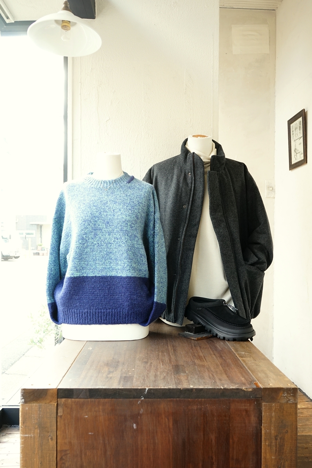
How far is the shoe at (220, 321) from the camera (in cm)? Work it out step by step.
Opposite edges: (189, 298), (252, 338)
Actual span across the view: about 28.3 cm
Span in the image = sqrt((252 - 189)^2 + (338 - 298)^2) = 75 px
Focal length: about 360 px
Distance from the camera = focal length * actual span / span in the image = 360 * 28.3 / 75 = 135.8 cm
